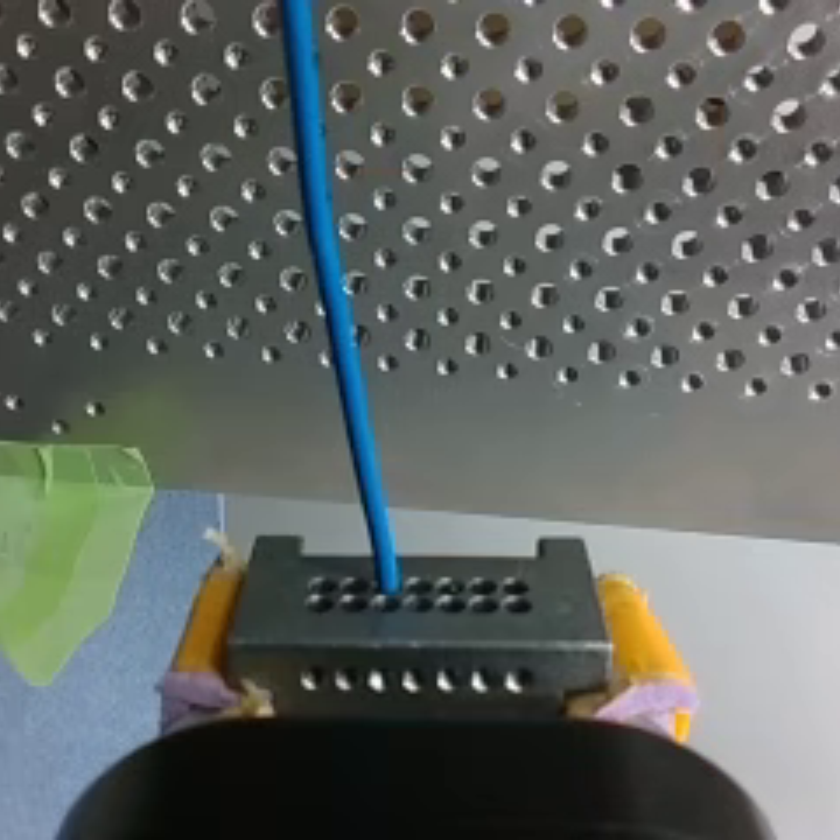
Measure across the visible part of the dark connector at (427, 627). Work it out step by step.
True span ≈ 4.0 cm
Endpoints: (229, 625), (603, 630)
Apparent span = √((603 − 229)² + (630 − 625)²) = 374 px
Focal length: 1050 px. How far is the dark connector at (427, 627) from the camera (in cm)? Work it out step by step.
Depth = focal length × true span / apparent span = 1050 × 4.0 / 374 = 11.2 cm
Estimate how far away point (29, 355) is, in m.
0.371
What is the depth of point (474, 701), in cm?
11.3
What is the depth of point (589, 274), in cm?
32.4
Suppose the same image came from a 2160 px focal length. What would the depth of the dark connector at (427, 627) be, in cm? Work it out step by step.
Depth = focal length × true span / apparent span = 2160 × 4.0 / 374 = 23.1 cm
